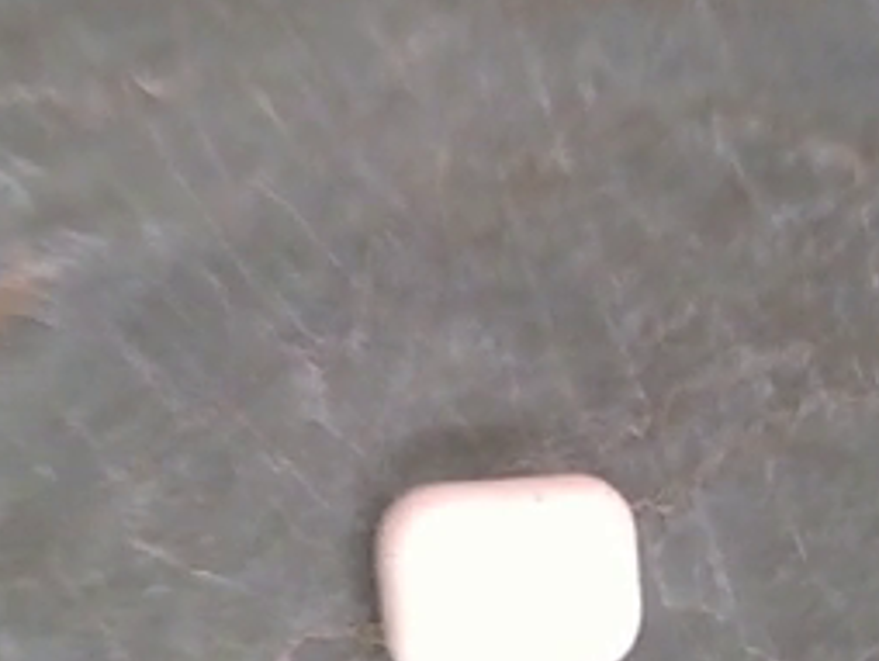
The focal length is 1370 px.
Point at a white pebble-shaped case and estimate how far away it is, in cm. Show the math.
Position in the image: (506, 583)
Edge pixels: (380, 592), (642, 573)
Apparent size = √((642 - 380)² + (592 - 573)²) = 263 px
Actual size ≈ 5.9 cm
Distance = focal length × actual size / apparent size = 1370 × 5.9 / 263 = 30.7 cm
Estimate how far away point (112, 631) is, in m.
0.281
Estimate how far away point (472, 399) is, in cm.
31.3
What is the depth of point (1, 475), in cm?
27.7
